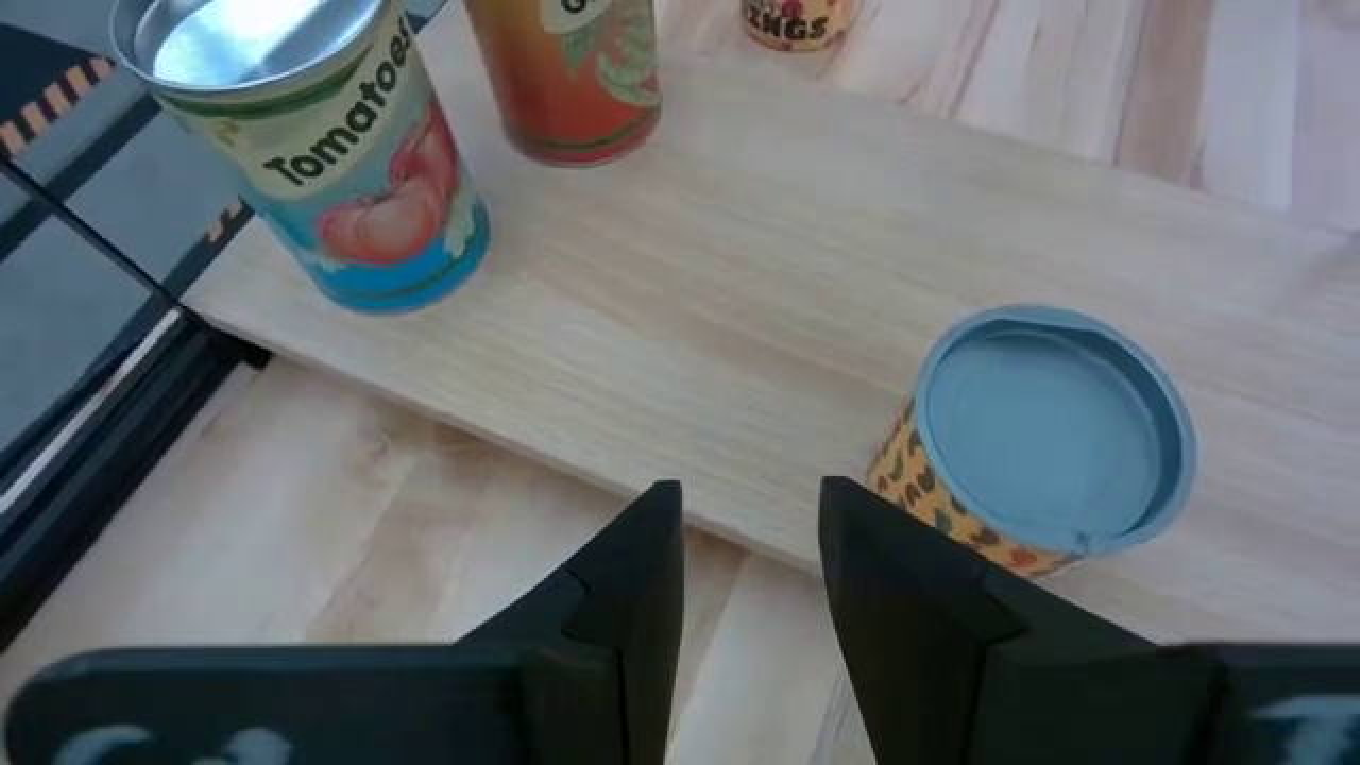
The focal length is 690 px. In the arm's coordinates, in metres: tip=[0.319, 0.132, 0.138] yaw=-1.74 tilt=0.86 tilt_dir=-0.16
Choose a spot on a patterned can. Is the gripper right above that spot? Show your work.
Patterned can: at (1055, 434)
Where the gripper would land: (720, 652)
Offset right in the image ≈ 0.080 m
Offset up in the image ≈ 0.036 m
Image right, in the arm's axes = (cos(yaw), sin(yaw)) = (cos(-1.74), sin(-1.74)) = (-0.168, -0.986)
Image up, in the arm's axes = (-sin(yaw), cos(yaw)) = (0.986, -0.168)
Move = offset right · image right + offset up · image up = 0.080 · (-0.168, -0.986) + 0.036 · (0.986, -0.168) = (0.022, -0.085) m
Target = tip + move = (0.319, 0.132) + (0.022, -0.085) = (0.341, 0.047) m
Length of the move = √(0.022² + (-0.085)²) = 0.088 m
Lined up (within 0.02 m)? 0.088 ≥ 0.02, so no
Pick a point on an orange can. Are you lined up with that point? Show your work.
Orange can: at (566, 77)
Where the gripper would land: (720, 652)
Offset right in the image ≈ -0.056 m
Offset up in the image ≈ 0.186 m
Image right, in the arm's axes = (cos(yaw), sin(yaw)) = (cos(-1.74), sin(-1.74)) = (-0.168, -0.986)
Image up, in the arm's axes = (-sin(yaw), cos(yaw)) = (0.986, -0.168)
Move = offset right · image right + offset up · image up = -0.056 · (-0.168, -0.986) + 0.186 · (0.986, -0.168) = (0.193, 0.024) m
Target = tip + move = (0.319, 0.132) + (0.193, 0.024) = (0.512, 0.156) m
Length of the move = √(0.193² + 0.024²) = 0.194 m
Lined up (within 0.02 m)? 0.194 ≥ 0.02, so no
